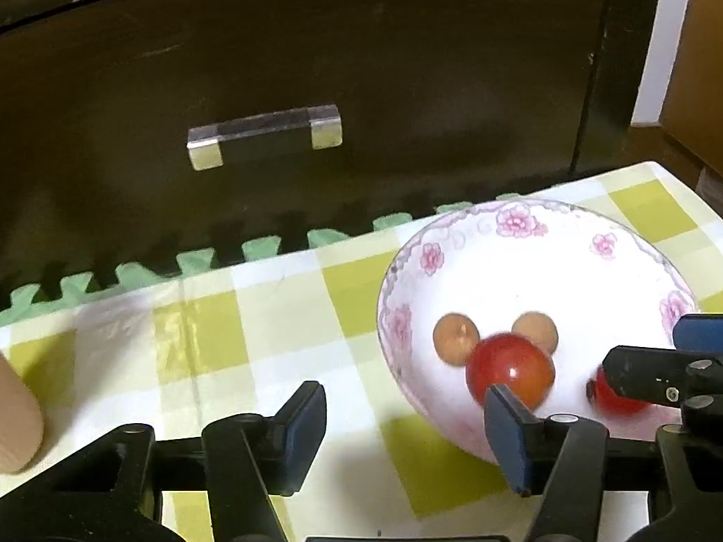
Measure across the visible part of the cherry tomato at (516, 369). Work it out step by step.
Actual size ≈ 4.2 cm
Opposite edges: (467, 366), (554, 373)
Size in pixels = √((554 - 467)² + (373 - 366)²) = 87 px
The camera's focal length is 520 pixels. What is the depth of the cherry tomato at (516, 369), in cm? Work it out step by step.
Depth = focal length × actual size / size in pixels = 520 × 4.2 / 87 = 25.1 cm
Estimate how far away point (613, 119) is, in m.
0.365
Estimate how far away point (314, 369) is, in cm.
28.0
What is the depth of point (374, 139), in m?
0.324
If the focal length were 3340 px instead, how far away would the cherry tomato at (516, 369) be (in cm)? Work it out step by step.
Depth = focal length × actual size / size in pixels = 3340 × 4.2 / 87 = 161.2 cm
